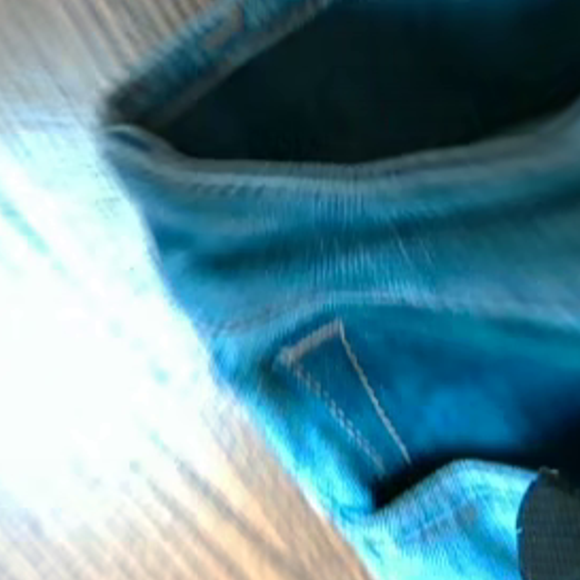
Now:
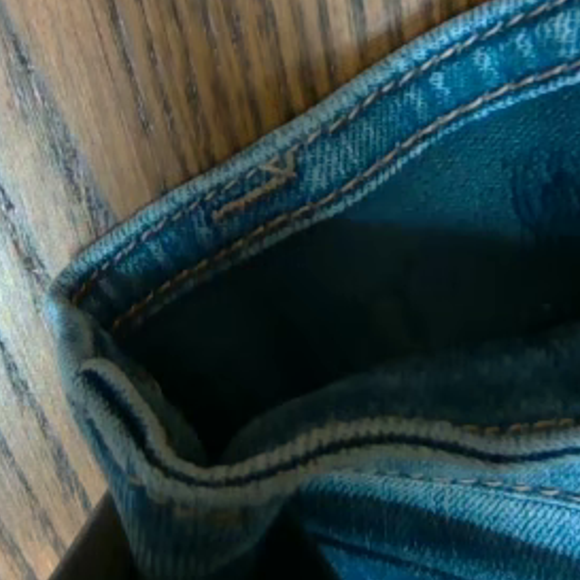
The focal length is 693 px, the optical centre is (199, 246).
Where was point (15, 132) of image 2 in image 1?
out of view
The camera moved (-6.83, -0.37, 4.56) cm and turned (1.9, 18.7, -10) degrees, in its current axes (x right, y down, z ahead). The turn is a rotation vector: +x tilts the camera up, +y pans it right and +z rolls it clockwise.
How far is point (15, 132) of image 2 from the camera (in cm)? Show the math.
In image 1: out of view, so can't triangulate
Depth ~ 7.9 cm
